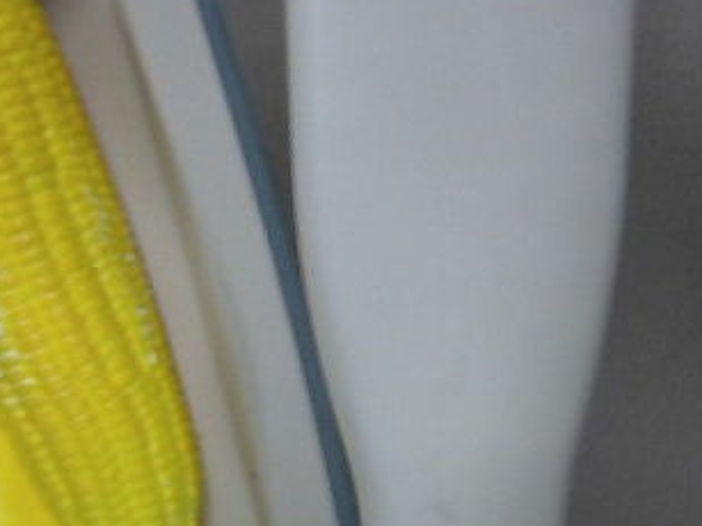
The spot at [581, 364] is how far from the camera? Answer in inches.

4.6

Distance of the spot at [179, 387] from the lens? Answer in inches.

10.8

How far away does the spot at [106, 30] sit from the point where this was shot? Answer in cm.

25.8

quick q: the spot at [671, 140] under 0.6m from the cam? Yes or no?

Yes

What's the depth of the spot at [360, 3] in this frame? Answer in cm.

10.9

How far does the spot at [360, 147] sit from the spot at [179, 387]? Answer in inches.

6.9

